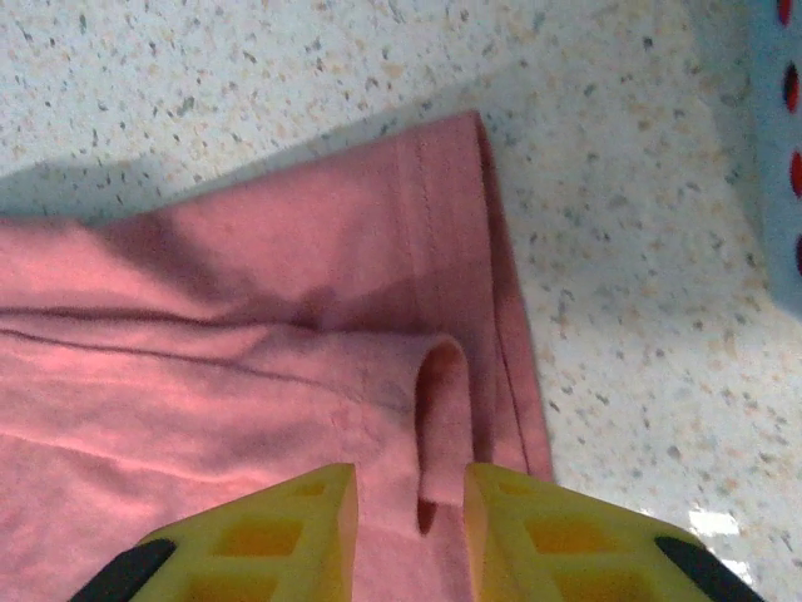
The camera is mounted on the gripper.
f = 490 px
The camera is 128mm above the counter.
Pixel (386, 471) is 15mm above the counter.
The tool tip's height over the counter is 46mm.
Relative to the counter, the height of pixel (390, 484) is 15mm.
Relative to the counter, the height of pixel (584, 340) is 0mm.
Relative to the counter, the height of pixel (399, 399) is 15mm.
